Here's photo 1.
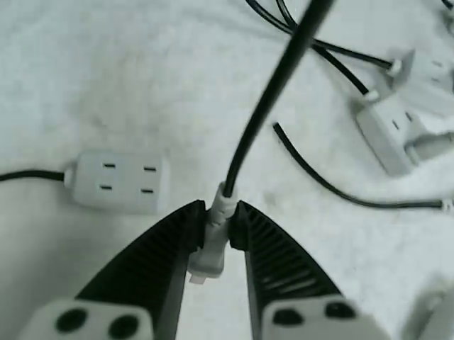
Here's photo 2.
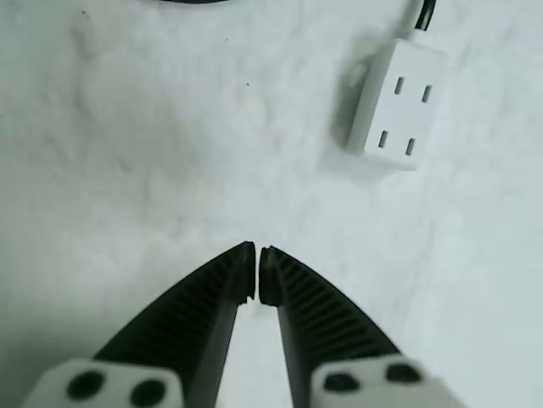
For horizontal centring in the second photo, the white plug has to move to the left.
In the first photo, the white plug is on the left.
